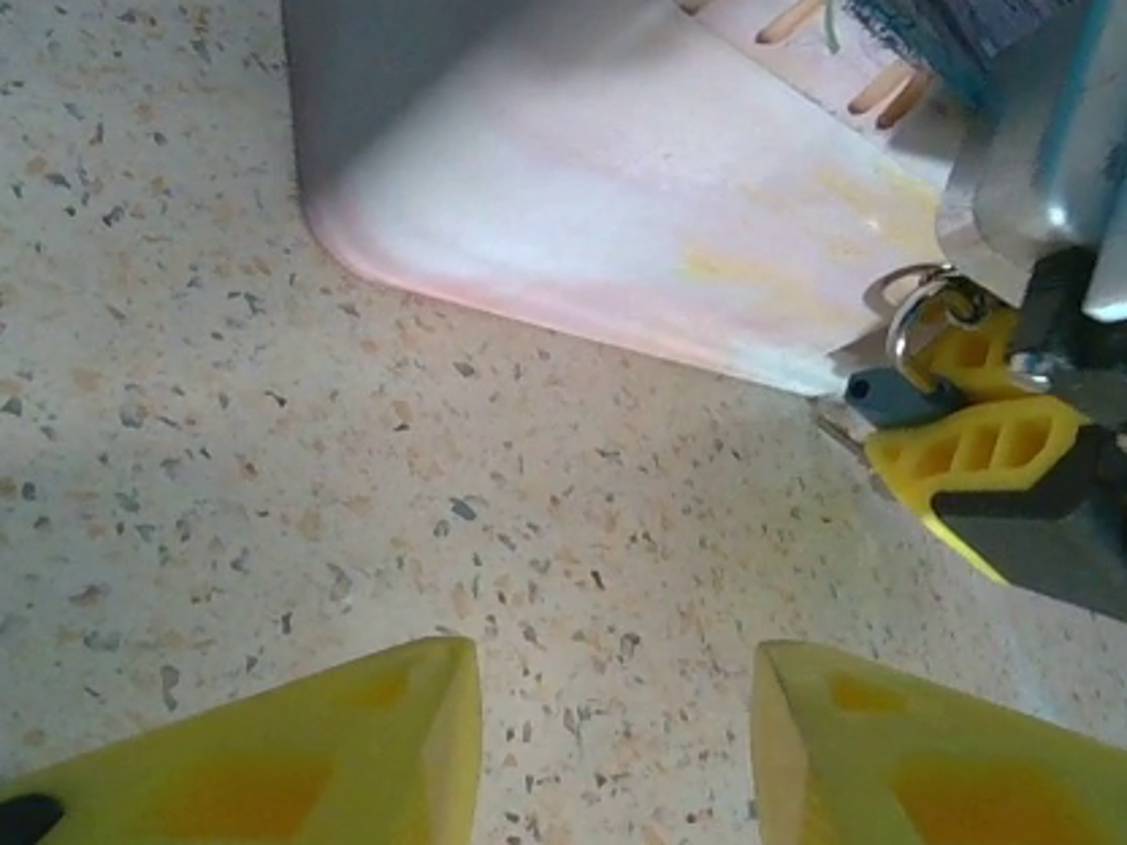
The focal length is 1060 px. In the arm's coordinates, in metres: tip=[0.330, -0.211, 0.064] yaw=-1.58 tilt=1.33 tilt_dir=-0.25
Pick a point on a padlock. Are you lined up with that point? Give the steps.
Padlock: pixel (892, 385)
Spot straight below the gripper: (285, 830)
Offset right in the image ~ 0.101 m
Offset up in the image ~ 0.104 m
Image right, in the arm's axes = (cos(yaw), sin(yaw)) = (cos(-1.58), sin(-1.58)) = (-0.009, -1.000)
Image up, in the arm's axes = (-sin(yaw), cos(yaw)) = (1.000, -0.009)
Move = offset right * image right + offset up * image up = 0.101 * (-0.009, -1.000) + 0.104 * (1.000, -0.009) = (0.103, -0.102) m
Goal = tip + move = (0.330, -0.211) + (0.103, -0.102) = (0.433, -0.313) m
Length of the move = sqrt(0.103**2 + (-0.102)**2) = 0.145 m
Lined up (within 0.02 m)? 0.145 >= 0.02, so no
